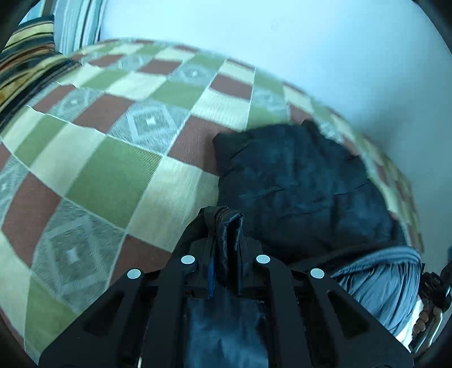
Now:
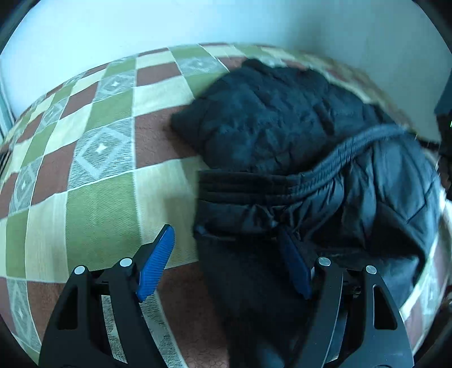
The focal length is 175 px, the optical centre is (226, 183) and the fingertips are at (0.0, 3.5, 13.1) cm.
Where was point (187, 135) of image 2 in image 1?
[219, 157]
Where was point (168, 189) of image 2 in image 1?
[177, 188]
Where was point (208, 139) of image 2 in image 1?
[232, 170]
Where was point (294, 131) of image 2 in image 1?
[300, 206]
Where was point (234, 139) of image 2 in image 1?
[249, 184]
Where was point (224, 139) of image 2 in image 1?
[242, 178]
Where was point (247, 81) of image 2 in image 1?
[294, 141]
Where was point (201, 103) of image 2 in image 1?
[245, 138]
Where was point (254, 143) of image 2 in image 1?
[263, 197]
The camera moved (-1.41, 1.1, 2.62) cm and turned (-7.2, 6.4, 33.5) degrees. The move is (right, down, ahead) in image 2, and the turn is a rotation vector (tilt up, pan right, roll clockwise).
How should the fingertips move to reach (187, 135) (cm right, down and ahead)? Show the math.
Same point in image 1: (219, 157)
Lens distortion: too large to triangulate
Depth ≈ 18.8 cm
Right of the camera ≈ -4.4 cm
Down from the camera ≈ -5.4 cm
Offset = (right, down, depth) - fingertips = (-4.4, -5.4, 18.8) - (0.0, 3.5, 13.1) = (-4.4, -8.9, 5.7) cm
Between the fingers? no
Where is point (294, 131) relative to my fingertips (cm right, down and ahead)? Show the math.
Same point in image 1: (300, 206)
Lens distortion: small
Corrected for the turn = (300, 206) rotated by (7.2, -6.4, -33.5) degrees = (273, 147)
Parallax in x = 273 - 294 = -21 px
Pixels from centre = 273 - 226 = 47 px
Depth = (focal length · move right - pixels from centre · move ahead) / parallax = (175 · (-1.41) - 47 · 2.62) / (-21) = (-246.75 - 123.14) / (-21) = -369.89 / (-21) = 17.6 cm
Right of the camera ≈ 7.6 cm
Down from the camera ≈ -5.8 cm
Offset = (right, down, depth) - fingertips = (7.6, -5.8, 17.6) - (0.0, 3.5, 13.1) = (7.6, -9.3, 4.5) cm
Between the fingers? no
